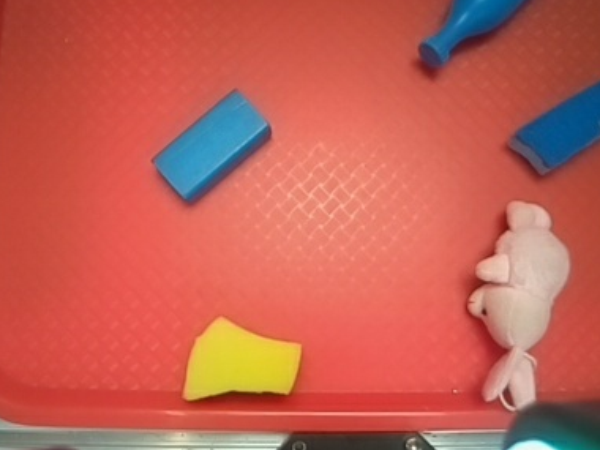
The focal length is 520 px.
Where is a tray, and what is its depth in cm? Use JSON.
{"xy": [310, 401], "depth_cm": 27.9}
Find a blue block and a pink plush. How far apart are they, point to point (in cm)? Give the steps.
Blue block: at (210, 146), depth ≈ 28.5 cm
Pink plush: at (521, 291), depth ≈ 26.1 cm
Gap in the image plane ≈ 18.1 cm
Depth gap = 28.5 - 26.1 = 2.4 cm
Straight-line distance = sqrt(gap in the image plane^2 + depth gap^2) = sqrt(18.1^2 + 2.4^2) = 18.3 cm
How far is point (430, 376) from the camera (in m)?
0.290
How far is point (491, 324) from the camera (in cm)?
27.1
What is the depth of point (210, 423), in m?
0.271
